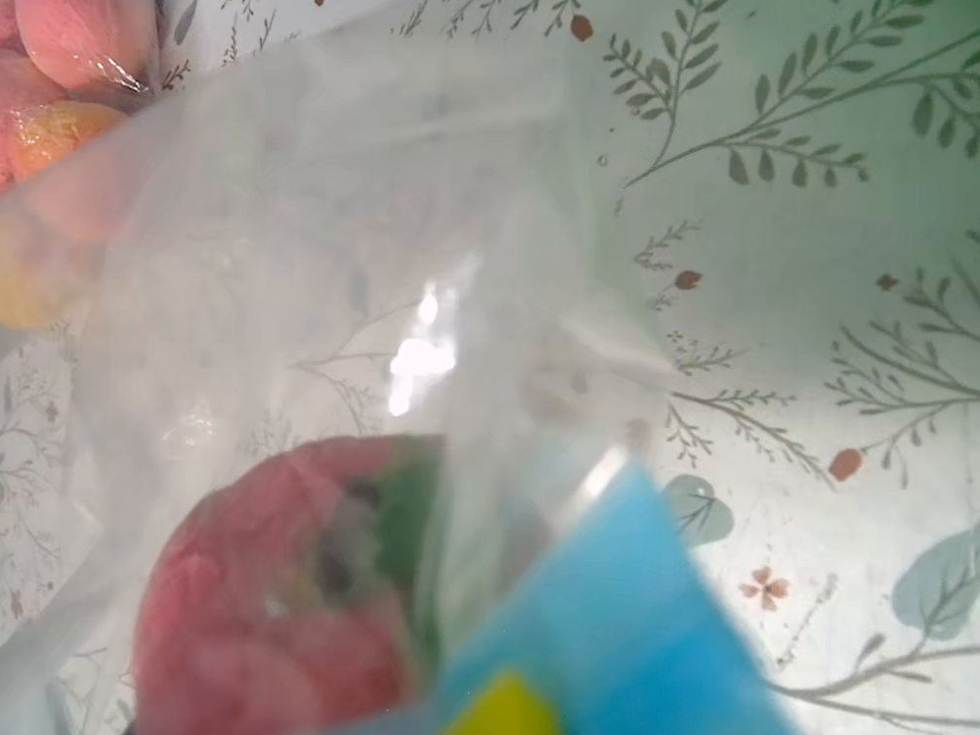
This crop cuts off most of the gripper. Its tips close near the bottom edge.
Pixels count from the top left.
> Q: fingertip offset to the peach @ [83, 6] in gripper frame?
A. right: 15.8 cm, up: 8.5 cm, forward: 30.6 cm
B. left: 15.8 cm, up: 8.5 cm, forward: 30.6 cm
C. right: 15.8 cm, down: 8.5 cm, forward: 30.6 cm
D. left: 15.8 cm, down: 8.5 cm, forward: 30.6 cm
B. left: 15.8 cm, up: 8.5 cm, forward: 30.6 cm
